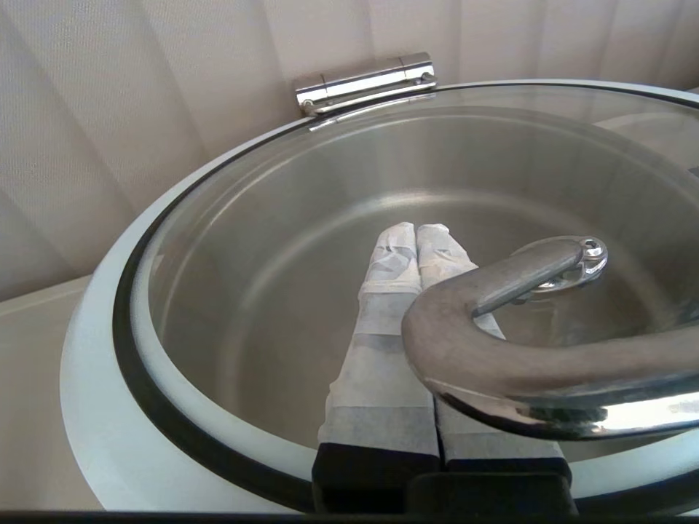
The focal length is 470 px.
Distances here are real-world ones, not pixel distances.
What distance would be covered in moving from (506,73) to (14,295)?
50.8 centimetres

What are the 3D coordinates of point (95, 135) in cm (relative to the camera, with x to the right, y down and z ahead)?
(-20.1, -10.0, 38.4)

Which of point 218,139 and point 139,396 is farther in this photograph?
point 218,139

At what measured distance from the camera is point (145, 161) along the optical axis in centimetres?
40.9

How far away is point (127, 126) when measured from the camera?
386 mm

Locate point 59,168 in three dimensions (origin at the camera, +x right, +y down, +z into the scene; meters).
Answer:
(-0.235, -0.076, 0.395)

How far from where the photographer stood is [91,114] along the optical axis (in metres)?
0.374

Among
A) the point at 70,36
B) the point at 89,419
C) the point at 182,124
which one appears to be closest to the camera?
the point at 89,419

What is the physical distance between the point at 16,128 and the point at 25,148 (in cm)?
1.7

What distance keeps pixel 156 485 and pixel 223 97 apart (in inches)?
12.95

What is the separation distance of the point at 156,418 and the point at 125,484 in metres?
0.022

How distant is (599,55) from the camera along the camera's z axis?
17.37 inches

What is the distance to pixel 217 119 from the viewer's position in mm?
399

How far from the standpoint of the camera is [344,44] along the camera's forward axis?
381 mm

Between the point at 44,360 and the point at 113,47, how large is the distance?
261mm

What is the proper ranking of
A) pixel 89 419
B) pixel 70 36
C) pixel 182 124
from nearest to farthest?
1. pixel 89 419
2. pixel 70 36
3. pixel 182 124

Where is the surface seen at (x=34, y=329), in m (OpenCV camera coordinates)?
(-0.281, 0.061, 0.434)

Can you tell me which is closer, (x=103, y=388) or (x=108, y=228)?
(x=103, y=388)

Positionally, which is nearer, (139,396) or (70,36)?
(139,396)

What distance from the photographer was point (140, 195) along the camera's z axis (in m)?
0.429

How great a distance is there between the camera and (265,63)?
1.243 feet

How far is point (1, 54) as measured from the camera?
1.098 feet
